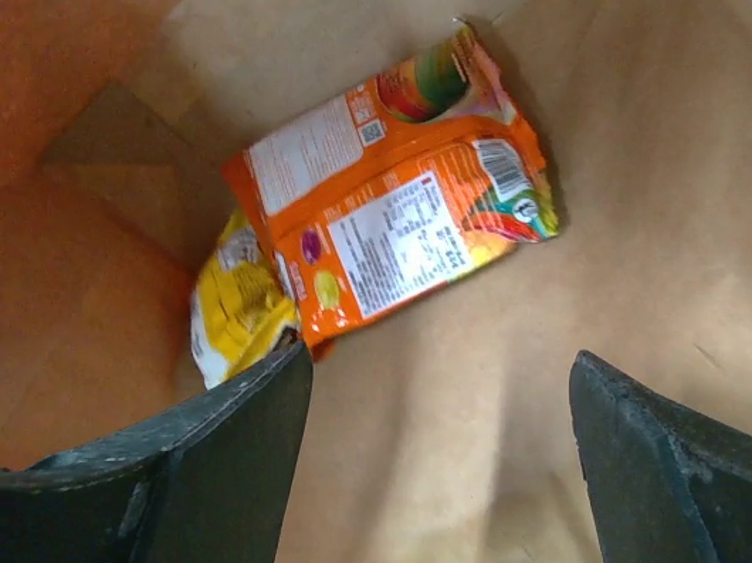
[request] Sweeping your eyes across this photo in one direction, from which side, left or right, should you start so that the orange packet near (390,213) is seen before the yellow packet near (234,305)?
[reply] right
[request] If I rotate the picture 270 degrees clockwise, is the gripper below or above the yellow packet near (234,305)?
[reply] above
